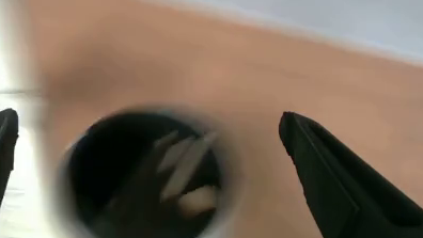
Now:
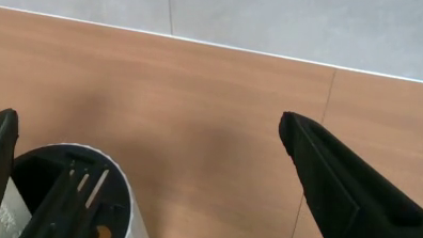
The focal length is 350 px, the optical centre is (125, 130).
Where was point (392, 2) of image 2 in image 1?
out of view
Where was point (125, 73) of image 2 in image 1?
[189, 53]
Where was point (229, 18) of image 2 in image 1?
[308, 3]
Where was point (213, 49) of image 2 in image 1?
[283, 36]
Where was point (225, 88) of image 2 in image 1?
[295, 76]
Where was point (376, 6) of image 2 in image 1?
out of view
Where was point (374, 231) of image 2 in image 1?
on the gripper
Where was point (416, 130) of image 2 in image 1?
out of view
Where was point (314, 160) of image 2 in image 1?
on the gripper
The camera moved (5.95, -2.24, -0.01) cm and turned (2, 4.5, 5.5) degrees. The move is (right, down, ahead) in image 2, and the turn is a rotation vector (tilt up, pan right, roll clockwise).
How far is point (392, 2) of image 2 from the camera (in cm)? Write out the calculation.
Same point in image 1: out of view, so can't triangulate
Depth: about 48.3 cm
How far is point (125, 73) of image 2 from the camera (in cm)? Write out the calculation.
Same point in image 1: (189, 53)
Lens distortion: small
Without the rotation = (189, 53) rotated by (-2, -4.5, -5.5) degrees = (154, 62)
Parallax in x = 154 - 125 = 29 px
Pixels from centre = 154 - 125 = 29 px
Depth = (focal length * move right - pixels from centre * move ahead) / parallax = (350 * 5.95 - 29 * (-0.01)) / 29 = (2082.5 - (-0.29)) / 29 = 2082.79 / 29 = 71.8 cm
